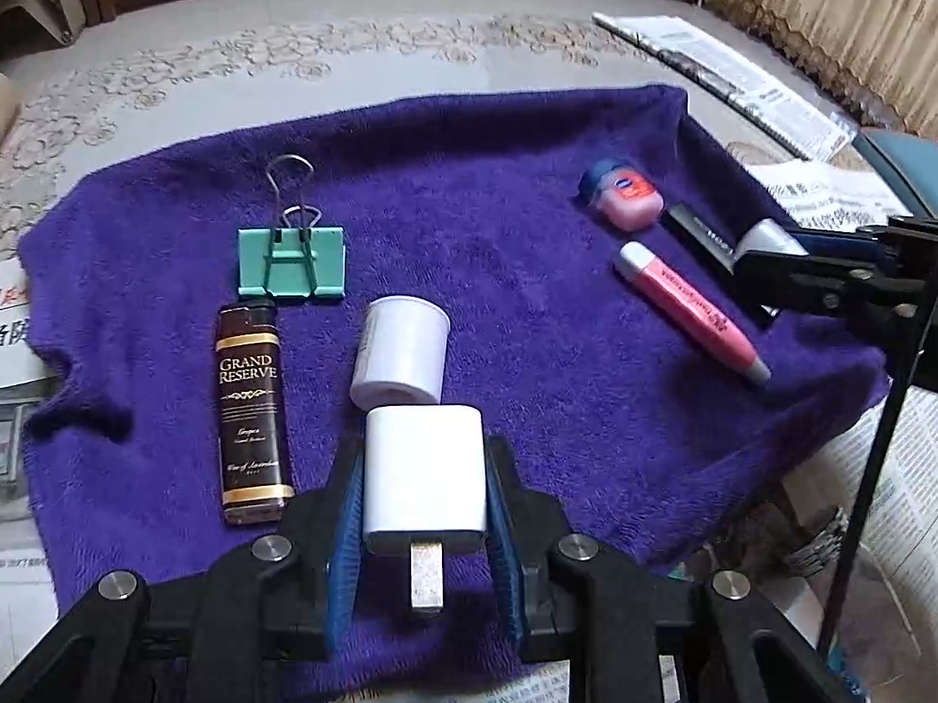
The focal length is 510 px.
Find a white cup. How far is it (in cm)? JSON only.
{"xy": [401, 355], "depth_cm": 15.5}
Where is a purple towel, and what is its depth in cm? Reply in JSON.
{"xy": [497, 259], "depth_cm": 21.7}
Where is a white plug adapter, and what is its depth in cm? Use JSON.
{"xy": [424, 480], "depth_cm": 10.1}
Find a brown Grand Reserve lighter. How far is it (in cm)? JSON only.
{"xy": [253, 409], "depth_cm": 15.7}
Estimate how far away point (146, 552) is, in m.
0.120
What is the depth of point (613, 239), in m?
0.234
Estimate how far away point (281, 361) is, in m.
0.180
